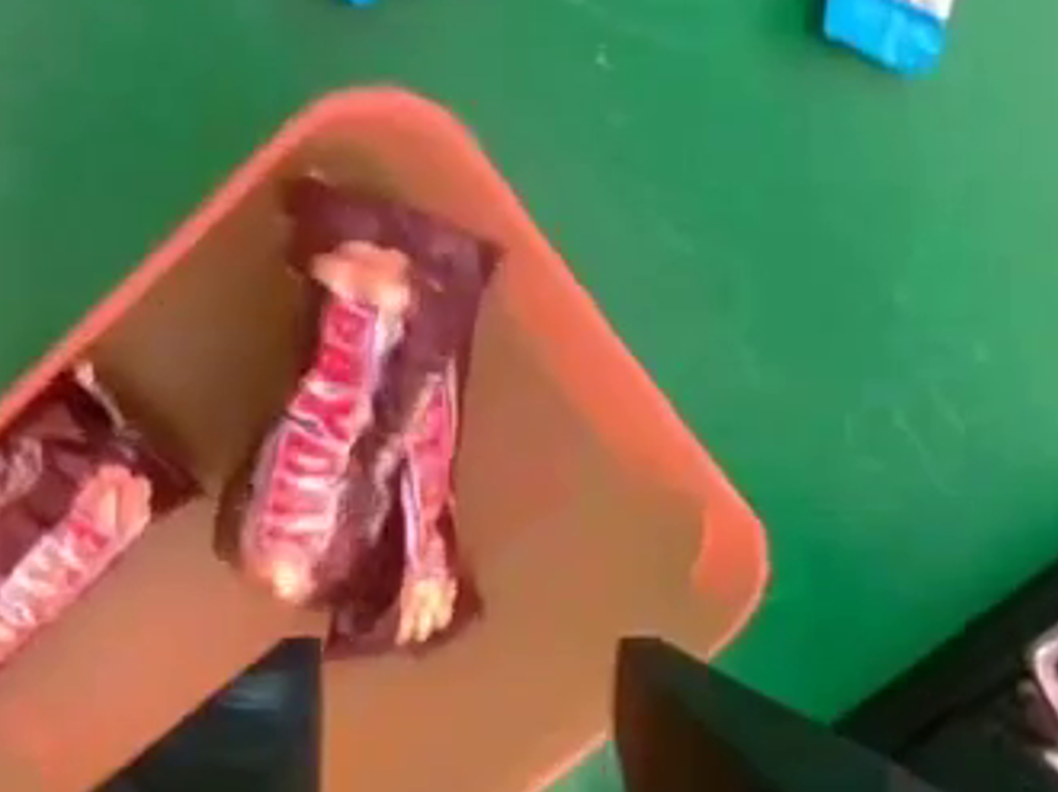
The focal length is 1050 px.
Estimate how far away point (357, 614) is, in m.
0.222
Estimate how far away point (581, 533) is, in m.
0.244
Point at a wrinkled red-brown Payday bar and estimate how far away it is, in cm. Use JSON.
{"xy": [33, 521], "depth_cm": 21.0}
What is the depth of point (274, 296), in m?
0.226
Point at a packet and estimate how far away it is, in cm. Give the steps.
Pixel: (889, 36)
Edge pixels: (825, 9), (950, 9)
Apparent span = 950 − 825 = 125 px
Actual span ≈ 2.8 cm
Distance = focal length × actual span / apparent span = 1050 × 2.8 / 125 = 23.5 cm
